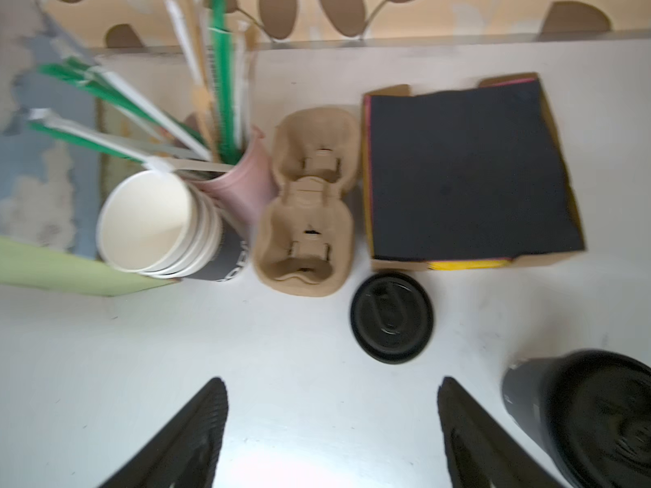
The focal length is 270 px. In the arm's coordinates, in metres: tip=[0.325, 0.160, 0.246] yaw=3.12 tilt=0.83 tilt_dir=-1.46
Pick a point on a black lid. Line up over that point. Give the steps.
Black lid: pixel (392, 314)
Where the gripper would land: (357, 365)
Error right in the picture ≈ 0.039 m
Error up in the picture ≈ 0.047 m
Picture right, in the arm's axes = (cos(yaw), sin(yaw)) = (cos(3.12), sin(3.12)) = (-1.000, 0.022)
Picture up, in the arm's axes = (-sin(yaw), cos(yaw)) = (-0.022, -1.000)
Move = error right · picture right + error up · picture up = 0.039 · (-1.000, 0.022) + 0.047 · (-0.022, -1.000) = (-0.040, -0.046) m
Goal = tip + move = (0.325, 0.160) + (-0.040, -0.046) = (0.285, 0.114) m
Length of the move = √((-0.040)² + (-0.046)²) = 0.061 m
Lined up before moving (within 0.02 m)? 0.061 ≥ 0.02, so no
